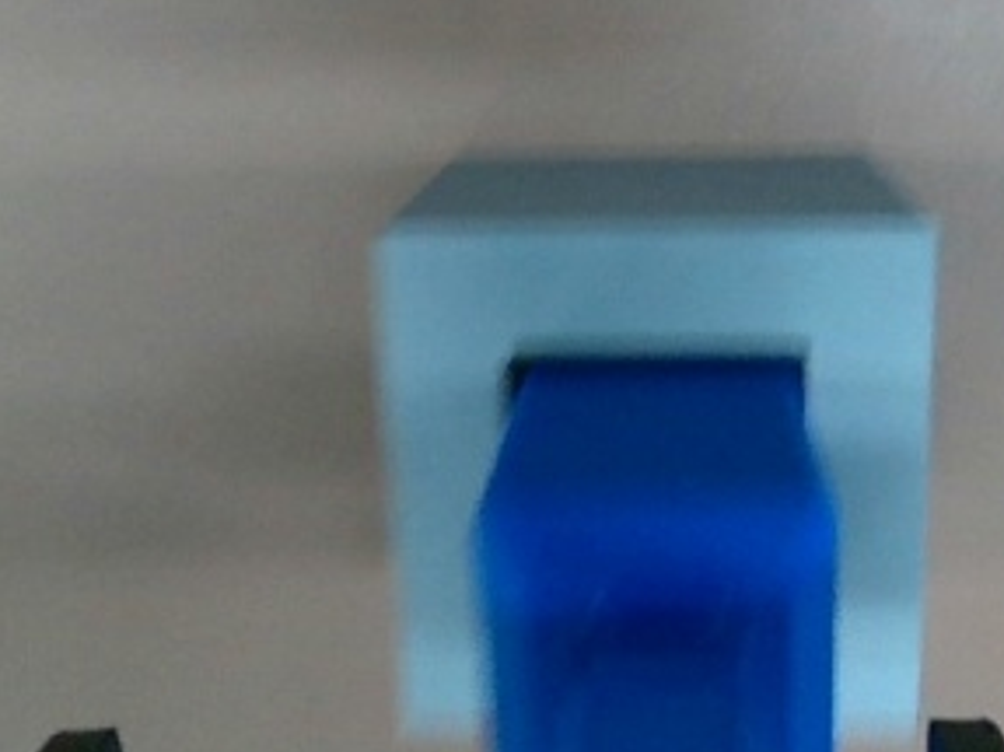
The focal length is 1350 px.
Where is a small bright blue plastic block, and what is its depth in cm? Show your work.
Position in the image: (659, 508)
Edge pixels: (484, 592), (834, 592)
Size in pixels = 834 - 484 = 350 px
Actual size: about 4.5 cm
Distance = focal length * actual size / size in pixels = 1350 * 4.5 / 350 = 17.4 cm
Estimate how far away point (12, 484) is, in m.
0.320
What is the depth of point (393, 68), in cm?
29.7
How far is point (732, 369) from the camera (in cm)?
22.6
